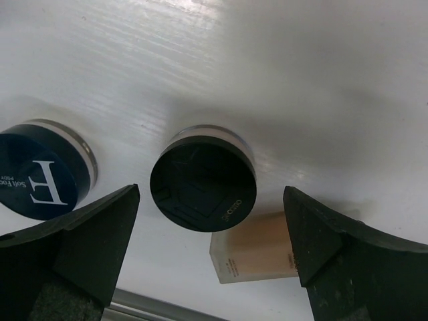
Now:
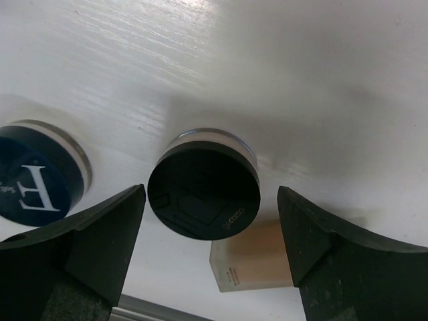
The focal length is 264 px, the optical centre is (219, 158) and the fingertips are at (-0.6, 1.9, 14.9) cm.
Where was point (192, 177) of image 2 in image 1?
[192, 170]
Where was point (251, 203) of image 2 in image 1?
[247, 195]
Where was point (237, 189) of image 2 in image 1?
[234, 181]
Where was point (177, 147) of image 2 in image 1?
[177, 142]
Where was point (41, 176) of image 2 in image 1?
[50, 171]
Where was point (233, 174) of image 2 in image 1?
[230, 166]
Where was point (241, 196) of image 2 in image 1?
[239, 189]
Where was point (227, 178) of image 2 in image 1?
[225, 170]
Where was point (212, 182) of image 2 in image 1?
[211, 175]
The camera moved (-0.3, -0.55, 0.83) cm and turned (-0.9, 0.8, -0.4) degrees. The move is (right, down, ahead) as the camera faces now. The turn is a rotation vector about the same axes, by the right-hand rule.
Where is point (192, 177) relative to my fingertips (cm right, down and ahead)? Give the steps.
In image 1: (192, 170)
Lens distortion: small
Corrected for the turn = (192, 170) rotated by (0.9, -0.8, 0.4) degrees = (188, 166)
Shift in y = 166 - 177 = -11 px
Pixels from centre = 166 - 158 = 8 px
Depth = (focal length * move down - pixels from centre * move ahead) / shift = (264 * (-0.55) - 8 * 0.83) / (-11) = (-145.2 - 6.64) / (-11) = -151.84 / (-11) = 13.8 cm
Right of the camera = (x - centre x) * depth / focal length = (192 - 219) * 13.8 / 264 = -1.4 cm
Down from the camera = (y - centre y) * depth / focal length = (177 - 158) * 13.8 / 264 = 1.0 cm
From the fingertips = (right, down, depth) - fingertips = (-1.4, 1.0, 13.8) - (-0.6, 1.9, 14.9) = (-0.8, -0.9, -1.1) cm
Between the fingers? maybe
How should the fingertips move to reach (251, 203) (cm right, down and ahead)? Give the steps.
In image 1: (247, 195)
Lens distortion: small
Corrected for the turn = (247, 195) rotated by (0.9, -0.8, 0.4) degrees = (243, 191)
Shift in y = 191 - 203 = -12 px
Pixels from centre = 191 - 158 = 33 px
Depth = (focal length * move down - pixels from centre * move ahead) / shift = (264 * (-0.55) - 33 * 0.83) / (-12) = (-145.2 - 27.39) / (-12) = -172.59 / (-12) = 14.4 cm
Right of the camera = (x - centre x) * depth / focal length = (251 - 219) * 14.4 / 264 = 1.7 cm
Down from the camera = (y - centre y) * depth / focal length = (203 - 158) * 14.4 / 264 = 2.5 cm
From the fingertips = (right, down, depth) - fingertips = (1.7, 2.5, 14.4) - (-0.6, 1.9, 14.9) = (2.3, 0.6, -0.5) cm
Between the fingers? maybe
